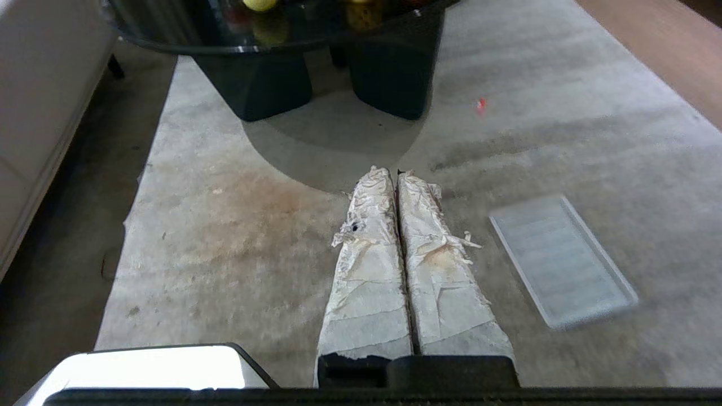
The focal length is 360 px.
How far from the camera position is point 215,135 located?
1116 mm

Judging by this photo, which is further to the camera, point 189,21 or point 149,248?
point 149,248

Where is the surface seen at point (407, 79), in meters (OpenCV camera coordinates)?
(0.115, -0.319, 0.911)

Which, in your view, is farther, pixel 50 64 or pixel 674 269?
pixel 50 64

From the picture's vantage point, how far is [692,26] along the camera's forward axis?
1094 mm

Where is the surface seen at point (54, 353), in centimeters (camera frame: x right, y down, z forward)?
(-65.6, 31.5, 76.7)

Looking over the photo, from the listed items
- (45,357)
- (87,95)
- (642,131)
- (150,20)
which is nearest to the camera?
(150,20)

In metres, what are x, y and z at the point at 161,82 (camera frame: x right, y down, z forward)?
(-0.741, -0.454, 1.325)

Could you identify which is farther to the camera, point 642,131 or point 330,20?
point 642,131

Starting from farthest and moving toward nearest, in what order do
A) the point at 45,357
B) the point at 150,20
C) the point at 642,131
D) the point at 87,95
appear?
the point at 87,95 > the point at 642,131 > the point at 45,357 > the point at 150,20

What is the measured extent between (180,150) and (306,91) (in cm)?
42.2

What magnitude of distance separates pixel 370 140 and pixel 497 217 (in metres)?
0.408

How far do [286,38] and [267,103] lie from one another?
562 millimetres

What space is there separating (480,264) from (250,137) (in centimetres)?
74.6

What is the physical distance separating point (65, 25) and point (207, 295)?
869 mm

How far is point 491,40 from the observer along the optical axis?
119.8cm

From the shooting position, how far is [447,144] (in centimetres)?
95.5

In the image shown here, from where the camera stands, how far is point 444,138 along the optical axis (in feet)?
3.176

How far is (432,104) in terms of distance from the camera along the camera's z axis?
3.474 ft

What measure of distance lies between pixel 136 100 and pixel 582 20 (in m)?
1.557

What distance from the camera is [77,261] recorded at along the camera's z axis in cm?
89.9

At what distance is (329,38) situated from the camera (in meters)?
0.542

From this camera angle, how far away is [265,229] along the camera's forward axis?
89.4 centimetres
